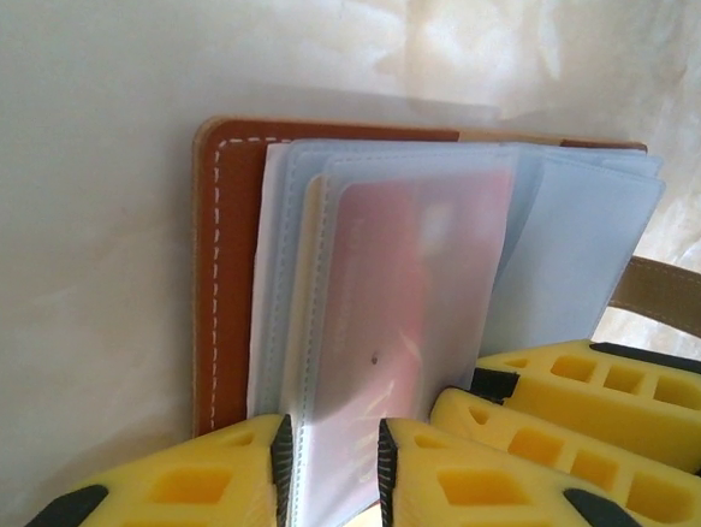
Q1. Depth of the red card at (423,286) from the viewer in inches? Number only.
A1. 4.2

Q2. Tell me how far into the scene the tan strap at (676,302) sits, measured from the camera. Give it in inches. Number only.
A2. 6.4

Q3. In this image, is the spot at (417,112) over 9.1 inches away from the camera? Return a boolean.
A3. false

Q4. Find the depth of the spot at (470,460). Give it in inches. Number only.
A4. 2.9

